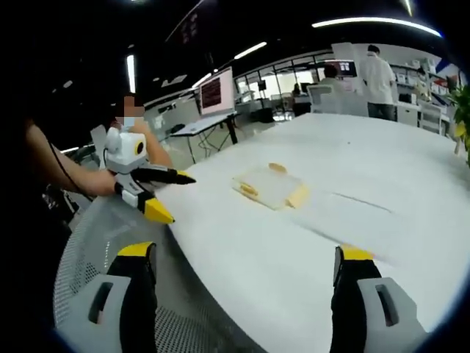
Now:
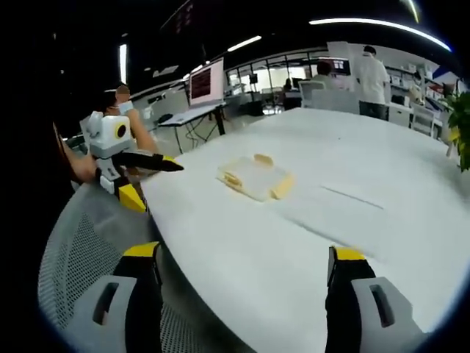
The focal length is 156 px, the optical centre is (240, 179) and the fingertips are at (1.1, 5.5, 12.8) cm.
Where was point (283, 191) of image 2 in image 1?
[297, 198]
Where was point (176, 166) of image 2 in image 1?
[190, 180]
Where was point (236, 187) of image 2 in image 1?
[252, 196]
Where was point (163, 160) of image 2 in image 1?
[177, 175]
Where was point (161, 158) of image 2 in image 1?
[176, 173]
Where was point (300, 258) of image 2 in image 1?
[315, 264]
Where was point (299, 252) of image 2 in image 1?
[314, 258]
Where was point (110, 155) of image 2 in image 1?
[129, 170]
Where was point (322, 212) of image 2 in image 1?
[335, 218]
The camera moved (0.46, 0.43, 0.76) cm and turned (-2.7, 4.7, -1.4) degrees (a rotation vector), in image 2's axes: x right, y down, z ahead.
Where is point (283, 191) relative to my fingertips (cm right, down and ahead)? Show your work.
In image 1: (297, 198)
Lens distortion: small
Corrected for the turn = (297, 198) rotated by (2.7, -4.7, 1.4) degrees = (282, 191)
Shift in x = 282 - 283 = -1 px, too small to triangulate
Depth ≈ 29.9 cm
Right of the camera ≈ 8.5 cm
Down from the camera ≈ 2.3 cm
From the fingertips = (right, down, depth) - fingertips = (8.5, 2.3, 29.9) - (1.1, 5.5, 12.8) = (7.4, -3.2, 17.1) cm
Would the fingertips close on that exact spot? no
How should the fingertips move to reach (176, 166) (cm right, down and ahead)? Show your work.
In image 1: (190, 180)
Lens distortion: small
Corrected for the turn = (190, 180) rotated by (2.7, -4.7, 1.4) degrees = (175, 171)
Shift in y = 171 - 166 = 5 px, too small to triangulate
Depth ≈ 28.8 cm
Right of the camera ≈ -12.5 cm
Down from the camera ≈ -2.5 cm
From the fingertips = (right, down, depth) - fingertips = (-12.5, -2.5, 28.8) - (1.1, 5.5, 12.8) = (-13.6, -8.0, 16.0) cm
Would the fingertips close on that exact spot? no
